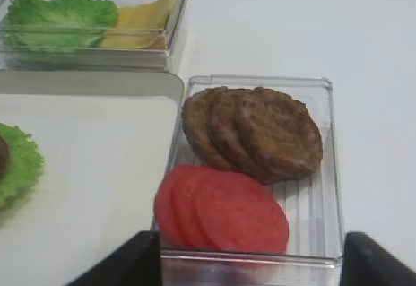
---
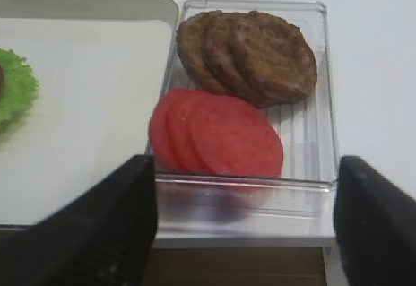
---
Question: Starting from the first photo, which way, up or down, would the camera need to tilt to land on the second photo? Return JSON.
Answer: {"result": "down"}

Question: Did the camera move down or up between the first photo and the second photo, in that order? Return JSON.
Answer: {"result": "down"}

